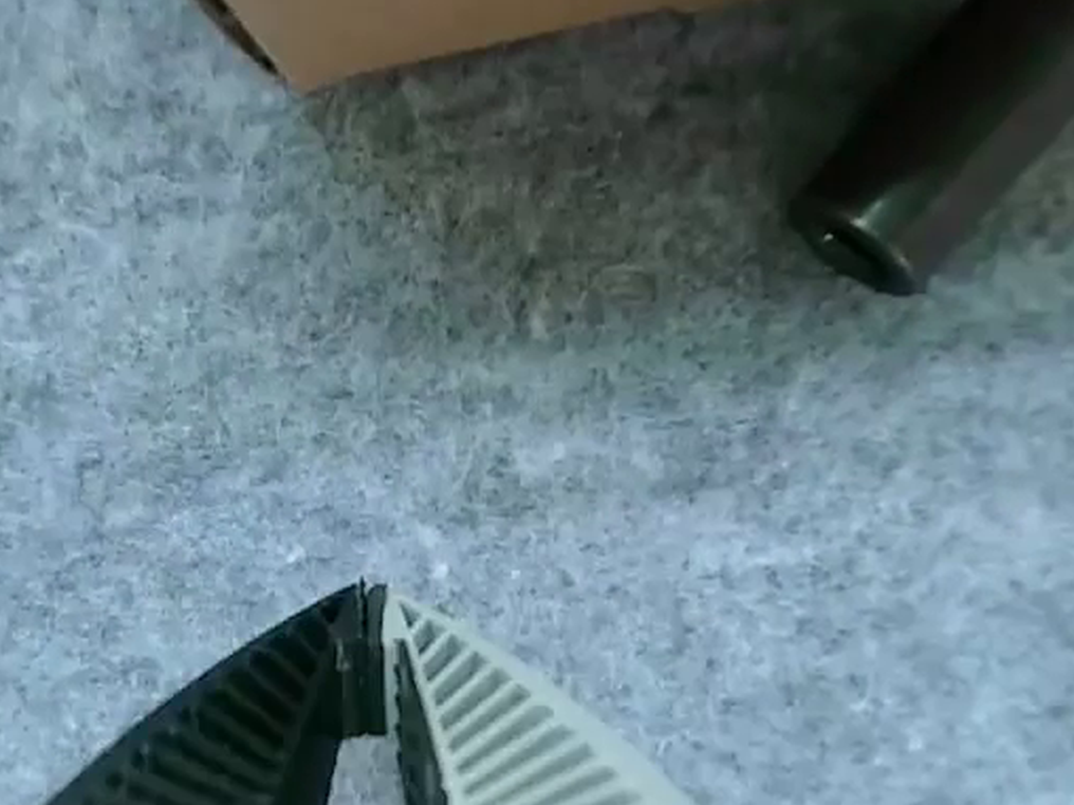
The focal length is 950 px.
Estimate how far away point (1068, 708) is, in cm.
12.2
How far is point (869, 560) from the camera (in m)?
0.122
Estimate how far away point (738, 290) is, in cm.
12.0
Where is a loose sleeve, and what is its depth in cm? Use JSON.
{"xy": [948, 119], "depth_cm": 10.2}
